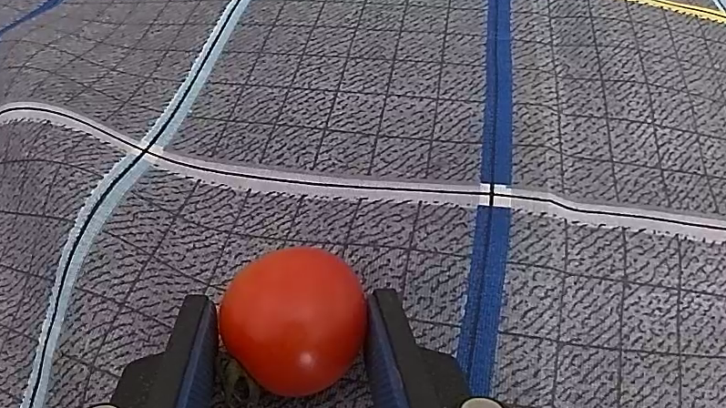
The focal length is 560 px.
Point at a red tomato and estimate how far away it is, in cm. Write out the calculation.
Position in the image: (294, 315)
Edges: (242, 366), (350, 269)
Size in pixels = sqrt((350 - 242)**2 + (366 - 269)**2) = 145 px
Actual size ~ 3.0 cm
Distance from the camera = focal length * actual size / size in pixels = 560 * 3.0 / 145 = 11.6 cm
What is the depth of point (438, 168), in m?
0.154
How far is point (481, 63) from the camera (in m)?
0.178
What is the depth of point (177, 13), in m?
0.232
